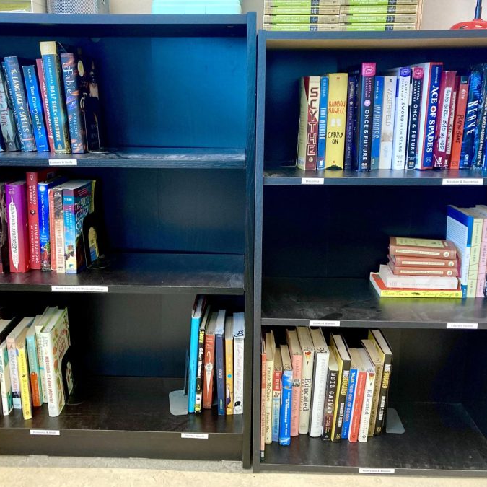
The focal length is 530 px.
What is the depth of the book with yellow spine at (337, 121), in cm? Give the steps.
Edge pixels: (337, 72), (335, 169)
Real span ≈ 28.8 cm
Span in pixels = √((337 − 335)² + (169 − 72)²) = 97 px
Distance = focal length × real span ÷ span in pixels = 530 × 28.8 ÷ 97 = 157.4 cm
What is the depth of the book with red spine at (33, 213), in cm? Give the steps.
Edge pixels: (39, 170), (39, 269)
Real span ≈ 31.7 cm
Span in pixels = 269 − 170 = 99 px
Distance = focal length × real span ÷ span in pixels = 530 × 31.7 ÷ 99 = 169.7 cm
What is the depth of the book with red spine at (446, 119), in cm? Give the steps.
Edge pixels: (450, 70), (440, 168)
Real span ≈ 29.2 cm
Span in pixels = √((450 − 440)² + (168 − 70)²) = 99 px
Distance = focal length × real span ÷ span in pixels = 530 × 29.2 ÷ 99 = 156.3 cm
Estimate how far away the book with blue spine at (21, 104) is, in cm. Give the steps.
Edge pixels: (10, 56), (30, 151)
Real span ≈ 29.7 cm
Span in pixels = √((30 − 10)² + (151 − 56)²) = 97 px
Distance = focal length × real span ÷ span in pixels = 530 × 29.7 ÷ 97 = 162.3 cm
